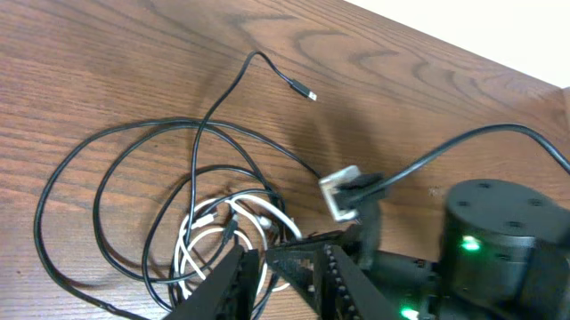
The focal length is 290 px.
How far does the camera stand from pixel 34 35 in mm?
281

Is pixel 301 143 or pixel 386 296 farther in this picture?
pixel 301 143

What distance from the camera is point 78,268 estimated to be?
0.869ft

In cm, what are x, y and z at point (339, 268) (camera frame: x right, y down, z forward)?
(1.5, 3.0, 8.1)

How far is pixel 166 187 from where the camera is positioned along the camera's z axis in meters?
0.309

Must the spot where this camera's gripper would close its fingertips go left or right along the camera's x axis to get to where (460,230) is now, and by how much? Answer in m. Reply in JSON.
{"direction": "right", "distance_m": 0.102}

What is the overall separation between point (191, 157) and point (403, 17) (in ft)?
1.475

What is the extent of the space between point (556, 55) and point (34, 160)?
0.925 m

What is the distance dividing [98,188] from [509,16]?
68.4 centimetres

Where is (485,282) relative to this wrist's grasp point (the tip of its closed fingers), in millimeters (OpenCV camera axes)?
(118, 38, 73)

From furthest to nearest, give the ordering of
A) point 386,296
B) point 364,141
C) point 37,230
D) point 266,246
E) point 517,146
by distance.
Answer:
1. point 517,146
2. point 364,141
3. point 266,246
4. point 37,230
5. point 386,296

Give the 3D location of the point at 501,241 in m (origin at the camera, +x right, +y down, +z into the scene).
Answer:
(0.115, 0.044, 0.154)

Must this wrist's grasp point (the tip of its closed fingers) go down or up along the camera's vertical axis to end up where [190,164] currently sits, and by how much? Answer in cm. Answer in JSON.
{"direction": "up", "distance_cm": 3.0}

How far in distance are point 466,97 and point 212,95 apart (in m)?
0.504

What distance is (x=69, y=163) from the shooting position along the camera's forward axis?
27.6cm

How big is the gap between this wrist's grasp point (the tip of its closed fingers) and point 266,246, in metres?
0.261

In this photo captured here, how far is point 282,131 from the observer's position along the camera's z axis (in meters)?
0.382

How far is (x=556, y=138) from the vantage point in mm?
709

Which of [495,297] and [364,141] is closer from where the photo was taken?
[495,297]

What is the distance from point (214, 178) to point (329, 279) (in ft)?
0.880

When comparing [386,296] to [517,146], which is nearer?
[386,296]

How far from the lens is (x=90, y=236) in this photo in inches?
10.75

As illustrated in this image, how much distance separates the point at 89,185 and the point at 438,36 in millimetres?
631

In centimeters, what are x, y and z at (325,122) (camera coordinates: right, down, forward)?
(5.5, -5.5, 41.5)

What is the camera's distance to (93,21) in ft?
1.005

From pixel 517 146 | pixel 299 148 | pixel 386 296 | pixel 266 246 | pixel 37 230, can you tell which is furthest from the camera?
pixel 517 146

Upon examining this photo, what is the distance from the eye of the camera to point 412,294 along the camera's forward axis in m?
0.212
